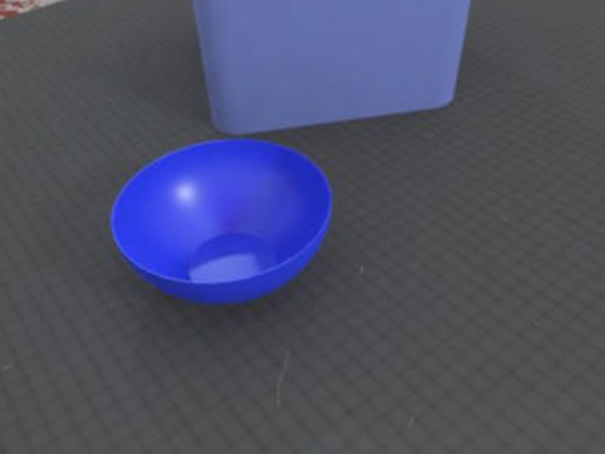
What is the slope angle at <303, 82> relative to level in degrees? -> 90
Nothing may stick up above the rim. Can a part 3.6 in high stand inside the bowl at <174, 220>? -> nope
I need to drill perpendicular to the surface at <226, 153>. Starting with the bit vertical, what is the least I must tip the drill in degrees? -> 78
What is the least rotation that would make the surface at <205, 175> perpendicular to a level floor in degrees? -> 28
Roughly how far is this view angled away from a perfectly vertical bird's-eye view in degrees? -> 48
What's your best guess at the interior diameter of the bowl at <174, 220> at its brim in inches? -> 5.5
